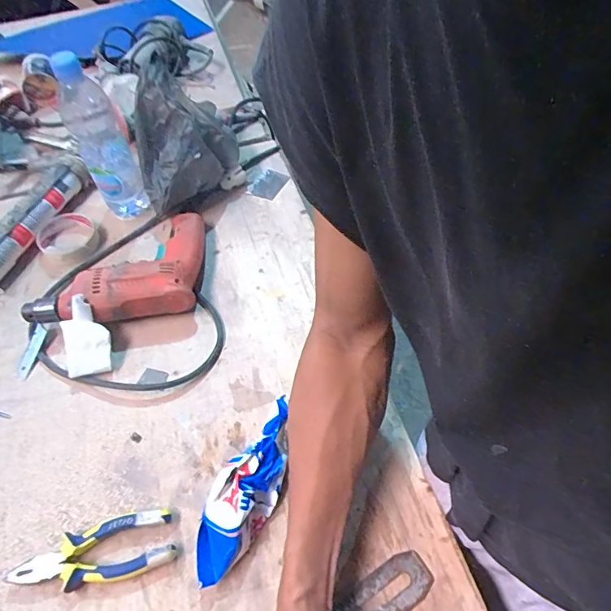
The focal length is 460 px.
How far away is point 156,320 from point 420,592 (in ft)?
1.409

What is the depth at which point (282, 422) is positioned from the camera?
0.482 metres

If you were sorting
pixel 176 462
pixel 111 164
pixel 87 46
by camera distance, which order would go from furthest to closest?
pixel 87 46 > pixel 111 164 > pixel 176 462

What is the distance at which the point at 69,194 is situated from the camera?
703 mm

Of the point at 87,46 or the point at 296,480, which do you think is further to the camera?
the point at 87,46

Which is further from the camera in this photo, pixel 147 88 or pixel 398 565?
pixel 147 88

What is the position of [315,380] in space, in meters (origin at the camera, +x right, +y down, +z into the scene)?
(0.010, 0.070, 0.428)

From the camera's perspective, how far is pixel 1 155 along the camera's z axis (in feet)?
2.453

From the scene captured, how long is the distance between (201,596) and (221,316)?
313mm

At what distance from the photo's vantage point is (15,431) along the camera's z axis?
0.533 meters

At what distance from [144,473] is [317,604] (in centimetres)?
23.3

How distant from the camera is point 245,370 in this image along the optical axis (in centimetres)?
57.0

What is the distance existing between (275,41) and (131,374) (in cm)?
42.5

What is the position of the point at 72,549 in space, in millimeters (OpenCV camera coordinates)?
(-228, 239, 448)

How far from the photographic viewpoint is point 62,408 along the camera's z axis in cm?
54.6

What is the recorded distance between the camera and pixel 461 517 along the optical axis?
0.423 meters

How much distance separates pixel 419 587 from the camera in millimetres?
439

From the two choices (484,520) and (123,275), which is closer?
(484,520)

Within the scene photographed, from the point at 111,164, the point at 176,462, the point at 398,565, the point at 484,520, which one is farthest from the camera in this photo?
the point at 111,164

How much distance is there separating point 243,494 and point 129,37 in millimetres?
876

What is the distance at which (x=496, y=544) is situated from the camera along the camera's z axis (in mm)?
416

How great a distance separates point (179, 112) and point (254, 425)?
1.438 feet

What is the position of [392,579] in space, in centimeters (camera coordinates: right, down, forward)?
(8.4, 26.6, 44.3)
